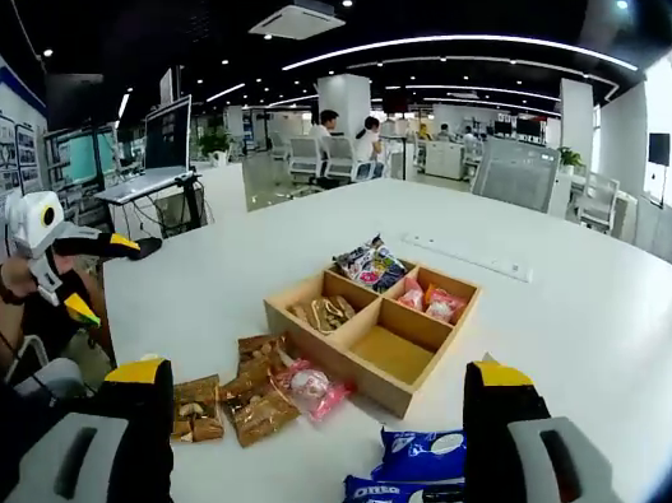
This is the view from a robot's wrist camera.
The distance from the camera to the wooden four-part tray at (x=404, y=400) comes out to 202 mm.
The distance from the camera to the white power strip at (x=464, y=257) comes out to 499 mm.
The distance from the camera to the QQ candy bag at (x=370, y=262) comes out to 372 mm.
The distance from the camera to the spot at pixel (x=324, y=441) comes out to 194 mm.
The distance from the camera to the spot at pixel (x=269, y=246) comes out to 565 mm.
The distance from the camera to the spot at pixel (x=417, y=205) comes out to 825 mm.
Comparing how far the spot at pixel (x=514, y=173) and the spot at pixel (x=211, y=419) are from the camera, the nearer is the spot at pixel (x=211, y=419).
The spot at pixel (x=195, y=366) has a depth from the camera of 263 mm.
